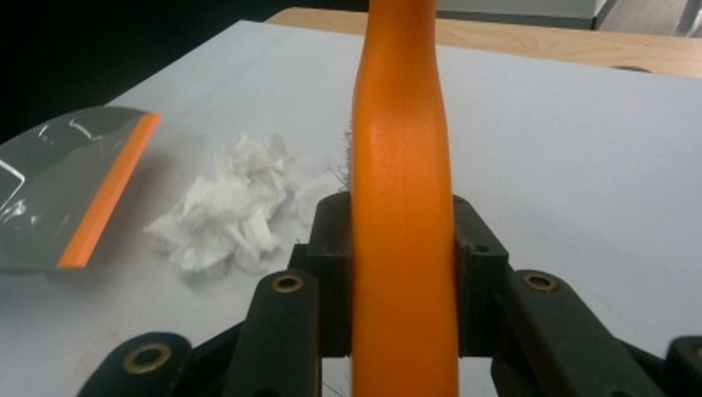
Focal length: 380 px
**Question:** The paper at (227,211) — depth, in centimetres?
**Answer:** It's roughly 24.5 cm from the lens.

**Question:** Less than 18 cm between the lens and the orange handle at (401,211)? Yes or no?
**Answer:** yes

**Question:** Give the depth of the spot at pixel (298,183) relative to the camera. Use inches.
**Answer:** 12.0 in or so.

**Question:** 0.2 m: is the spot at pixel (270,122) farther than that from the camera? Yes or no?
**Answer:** yes

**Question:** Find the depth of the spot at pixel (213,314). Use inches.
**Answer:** That's 9.4 in.

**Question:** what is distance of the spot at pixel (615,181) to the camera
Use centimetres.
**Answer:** About 23.4 cm from the camera.

